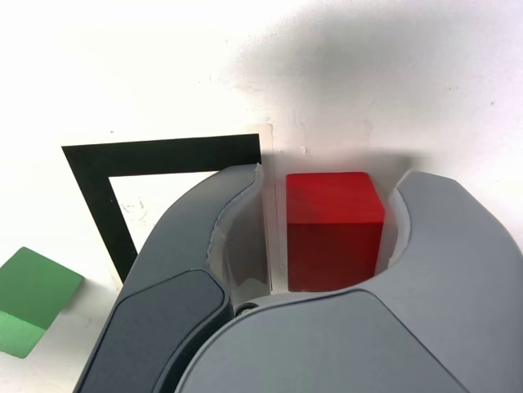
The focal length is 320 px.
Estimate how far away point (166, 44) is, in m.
0.128
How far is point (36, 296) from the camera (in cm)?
17.9
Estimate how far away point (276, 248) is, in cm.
18.4
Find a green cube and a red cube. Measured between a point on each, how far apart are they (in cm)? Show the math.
Green cube: at (37, 286), depth ≈ 18.3 cm
Red cube: at (335, 209), depth ≈ 12.9 cm
Difference in the image plane ≈ 16.6 cm
Depth difference = 18.3 − 12.9 = 5.4 cm
Straight-line distance = √(difference in the image plane² + depth difference²) = √(16.6² + 5.4²) = 17.5 cm
